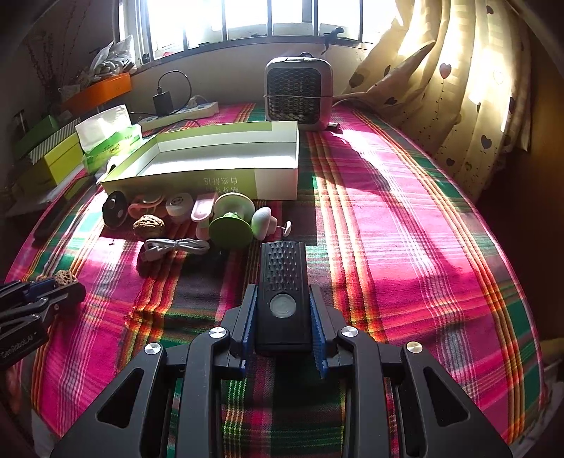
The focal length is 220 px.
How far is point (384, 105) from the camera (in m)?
0.471
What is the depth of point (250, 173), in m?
0.185
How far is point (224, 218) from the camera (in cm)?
14.5
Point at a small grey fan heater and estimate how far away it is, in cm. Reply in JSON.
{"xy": [298, 85], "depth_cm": 28.1}
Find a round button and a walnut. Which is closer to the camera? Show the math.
Round button: at (282, 304), depth ≈ 10.4 cm
Walnut: at (149, 226), depth ≈ 15.8 cm
Compare the depths: 10.4 < 15.8
Closer: round button
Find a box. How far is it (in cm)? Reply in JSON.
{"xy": [251, 159], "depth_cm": 26.6}
